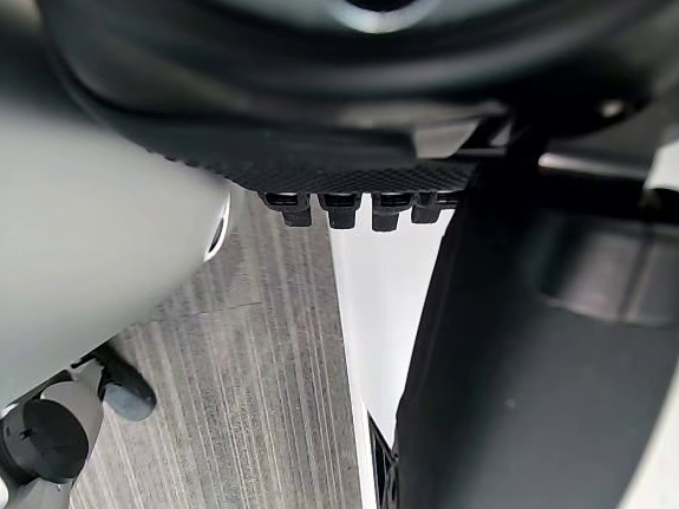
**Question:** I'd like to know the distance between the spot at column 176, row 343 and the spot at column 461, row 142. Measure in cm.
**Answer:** 67 cm

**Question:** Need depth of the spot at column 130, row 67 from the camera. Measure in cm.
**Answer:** 5 cm

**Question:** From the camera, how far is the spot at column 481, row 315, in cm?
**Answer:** 5 cm

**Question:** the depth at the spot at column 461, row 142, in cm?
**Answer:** 5 cm

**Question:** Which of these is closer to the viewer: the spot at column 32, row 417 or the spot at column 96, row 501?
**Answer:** the spot at column 32, row 417

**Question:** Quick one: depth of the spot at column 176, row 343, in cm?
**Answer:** 63 cm

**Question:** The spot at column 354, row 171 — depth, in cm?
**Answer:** 7 cm

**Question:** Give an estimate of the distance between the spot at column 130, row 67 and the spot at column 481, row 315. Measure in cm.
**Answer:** 6 cm

